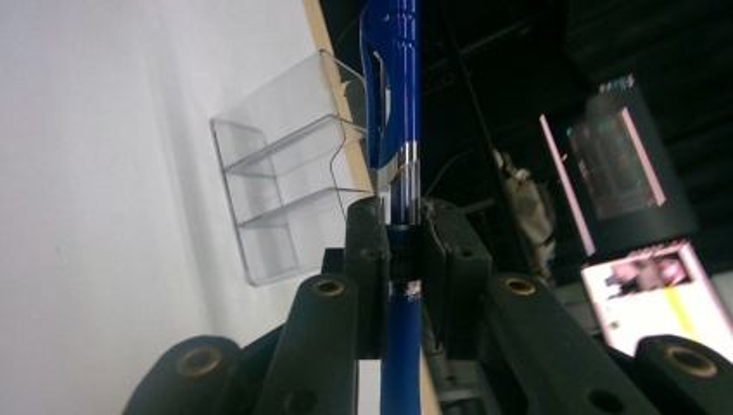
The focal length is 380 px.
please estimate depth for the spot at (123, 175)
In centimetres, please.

19.9

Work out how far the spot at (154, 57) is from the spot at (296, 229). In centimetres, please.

14.5

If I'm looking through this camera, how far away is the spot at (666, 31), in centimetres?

162.8

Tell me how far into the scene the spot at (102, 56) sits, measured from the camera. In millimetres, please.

210

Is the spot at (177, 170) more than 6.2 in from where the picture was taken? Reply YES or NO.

YES

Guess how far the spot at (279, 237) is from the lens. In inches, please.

9.4

